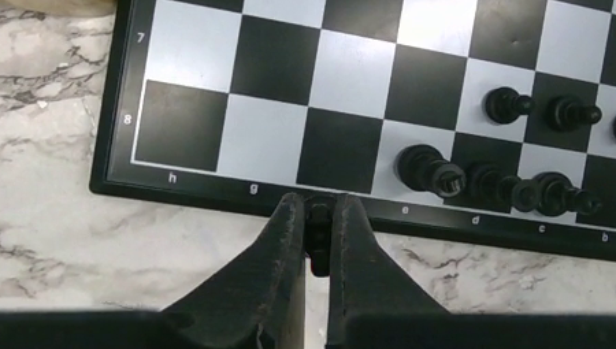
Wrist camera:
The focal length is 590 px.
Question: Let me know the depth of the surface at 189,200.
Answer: Around 0.238 m

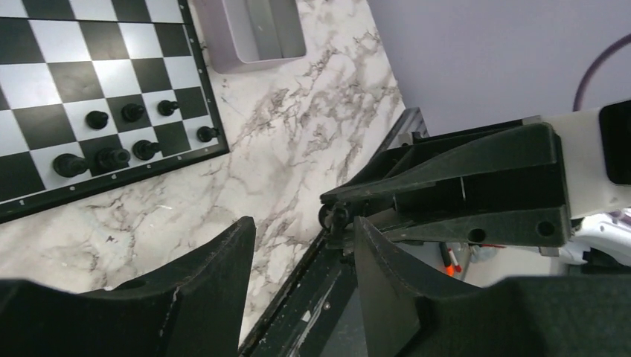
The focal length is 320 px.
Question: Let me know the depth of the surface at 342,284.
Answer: Around 0.556 m

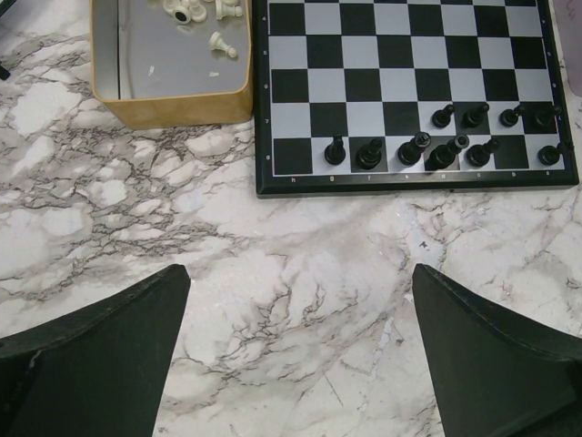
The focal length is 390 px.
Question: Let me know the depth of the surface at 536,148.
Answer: Around 0.331 m

